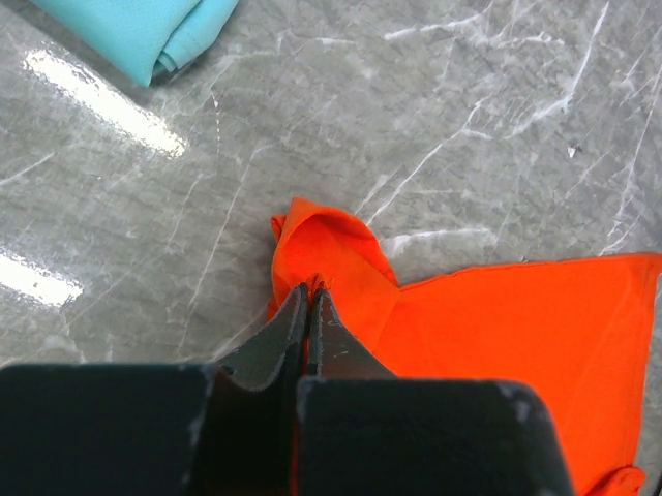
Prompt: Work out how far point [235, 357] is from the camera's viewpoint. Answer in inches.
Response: 3.3

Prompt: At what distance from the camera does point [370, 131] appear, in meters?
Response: 0.253

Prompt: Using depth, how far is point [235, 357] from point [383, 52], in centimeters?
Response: 22.6

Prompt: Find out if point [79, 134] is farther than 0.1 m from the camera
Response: Yes.

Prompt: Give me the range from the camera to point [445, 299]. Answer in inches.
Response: 11.5

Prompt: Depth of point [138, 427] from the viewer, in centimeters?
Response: 3.1

